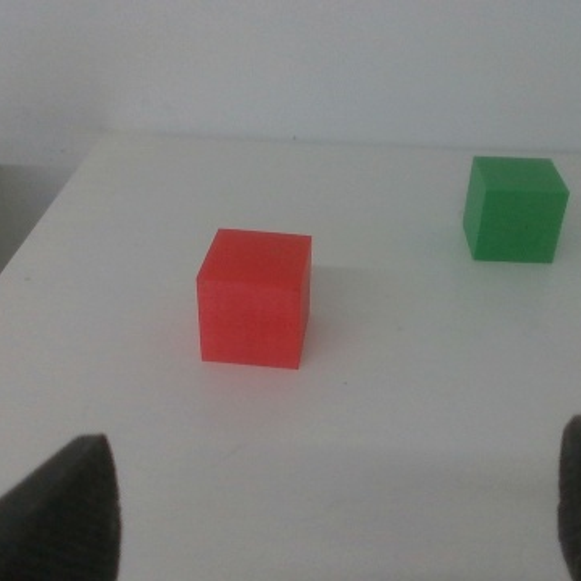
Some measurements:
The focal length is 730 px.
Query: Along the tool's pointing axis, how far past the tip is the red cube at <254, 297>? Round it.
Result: 9 inches
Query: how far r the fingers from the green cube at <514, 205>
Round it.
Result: 14 inches
